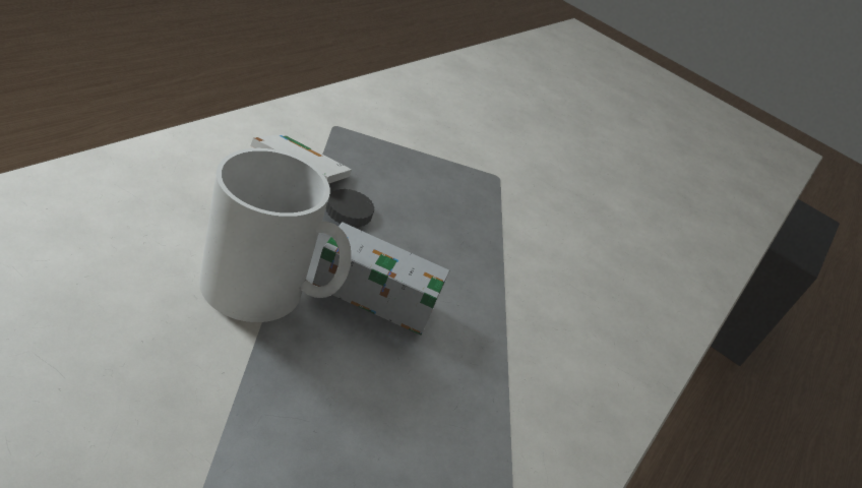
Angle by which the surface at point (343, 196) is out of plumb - 90 deg
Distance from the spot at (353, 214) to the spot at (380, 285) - 13 centimeters
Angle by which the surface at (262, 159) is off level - 90 deg
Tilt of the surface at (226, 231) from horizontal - 90 deg
